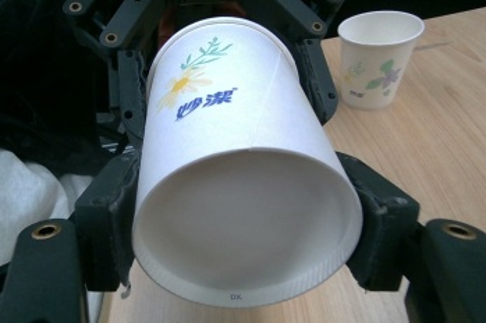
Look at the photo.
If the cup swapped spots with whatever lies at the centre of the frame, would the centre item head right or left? right
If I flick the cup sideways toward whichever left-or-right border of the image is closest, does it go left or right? right
